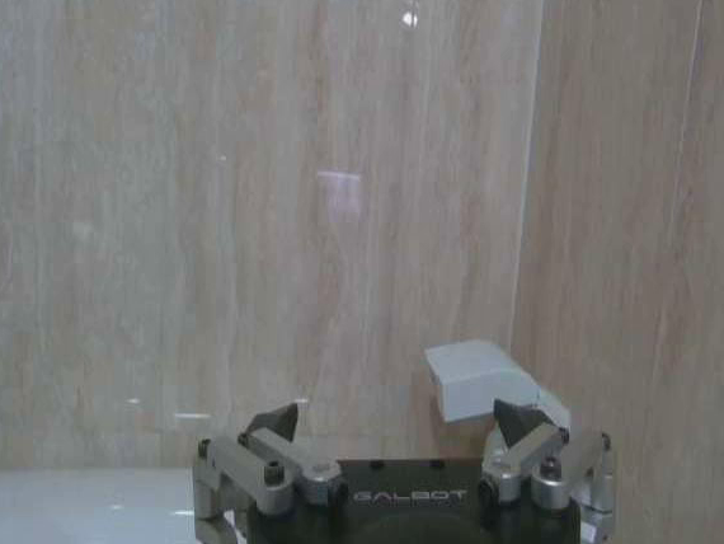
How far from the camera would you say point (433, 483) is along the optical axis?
132mm

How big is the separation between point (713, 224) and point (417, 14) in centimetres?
31.9

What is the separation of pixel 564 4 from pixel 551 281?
22.5cm

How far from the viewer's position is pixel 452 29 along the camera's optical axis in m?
0.458

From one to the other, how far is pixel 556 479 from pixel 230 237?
0.379 meters

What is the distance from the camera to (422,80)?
0.453 metres

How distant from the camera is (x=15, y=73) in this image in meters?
0.410

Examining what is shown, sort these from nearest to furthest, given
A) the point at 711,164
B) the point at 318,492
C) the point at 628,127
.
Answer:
the point at 318,492 → the point at 711,164 → the point at 628,127

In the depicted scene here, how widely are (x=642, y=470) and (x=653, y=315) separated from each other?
0.293 feet

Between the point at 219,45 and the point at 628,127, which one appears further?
the point at 219,45

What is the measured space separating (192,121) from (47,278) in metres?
0.186

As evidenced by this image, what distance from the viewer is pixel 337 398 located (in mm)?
453

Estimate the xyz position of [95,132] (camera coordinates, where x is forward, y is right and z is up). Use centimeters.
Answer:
(41.9, -26.3, 10.3)

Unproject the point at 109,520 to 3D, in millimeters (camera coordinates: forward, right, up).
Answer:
(326, -199, -147)

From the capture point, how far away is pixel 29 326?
0.422 metres

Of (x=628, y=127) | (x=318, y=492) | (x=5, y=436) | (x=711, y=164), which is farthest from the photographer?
(x=5, y=436)

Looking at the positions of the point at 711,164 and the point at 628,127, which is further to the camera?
the point at 628,127

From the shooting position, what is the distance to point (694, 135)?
0.896ft

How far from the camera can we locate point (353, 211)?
0.450 m

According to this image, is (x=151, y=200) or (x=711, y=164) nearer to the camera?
(x=711, y=164)

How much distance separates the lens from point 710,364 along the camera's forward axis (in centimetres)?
24.9

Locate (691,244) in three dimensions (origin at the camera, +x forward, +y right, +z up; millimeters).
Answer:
(269, 226, 14)

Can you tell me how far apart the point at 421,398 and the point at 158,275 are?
29.8 centimetres
